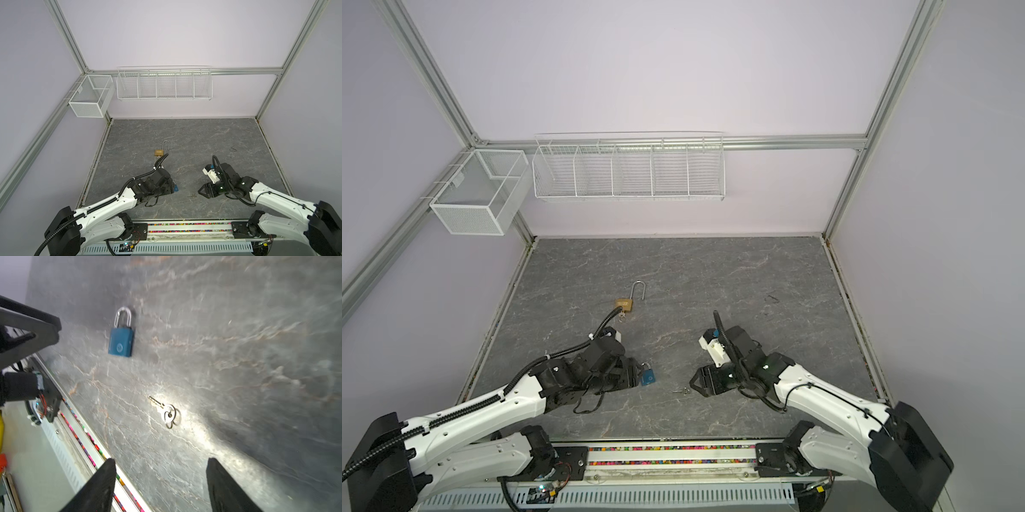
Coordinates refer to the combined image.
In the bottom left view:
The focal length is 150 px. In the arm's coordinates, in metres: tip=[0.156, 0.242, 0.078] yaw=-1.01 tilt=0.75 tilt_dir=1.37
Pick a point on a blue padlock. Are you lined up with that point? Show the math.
Blue padlock: pixel (121, 342)
Spot straight below the gripper: (196, 435)
Gap right in the image ≈ -0.096 m
Gap up in the image ≈ 0.103 m
Image right, in the arm's axes = (cos(yaw), sin(yaw)) = (cos(-1.01), sin(-1.01)) = (0.532, -0.847)
Image up, in the arm's axes = (-sin(yaw), cos(yaw)) = (0.847, 0.532)
Move = gap right · image right + gap up · image up = -0.096 · (0.532, -0.847) + 0.103 · (0.847, 0.532) = (0.036, 0.136) m
Goal = tip + move = (0.156, 0.242) + (0.036, 0.136) = (0.192, 0.378) m
Length of the move = √(0.036² + 0.136²) = 0.141 m
Lined up (within 0.02 m)? 0.141 ≥ 0.02, so no
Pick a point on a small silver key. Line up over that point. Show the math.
Small silver key: pixel (164, 408)
Spot straight below the gripper: (196, 435)
Gap right in the image ≈ -0.039 m
Gap up in the image ≈ 0.024 m
Image right, in the arm's axes = (cos(yaw), sin(yaw)) = (cos(-1.01), sin(-1.01)) = (0.532, -0.847)
Image up, in the arm's axes = (-sin(yaw), cos(yaw)) = (0.847, 0.532)
Move = gap right · image right + gap up · image up = -0.039 · (0.532, -0.847) + 0.024 · (0.847, 0.532) = (0.000, 0.046) m
Goal = tip + move = (0.156, 0.242) + (0.000, 0.046) = (0.156, 0.288) m
Length of the move = √(0.000² + 0.046²) = 0.046 m
Lined up to begin with (within 0.02 m)? 0.046 ≥ 0.02, so no
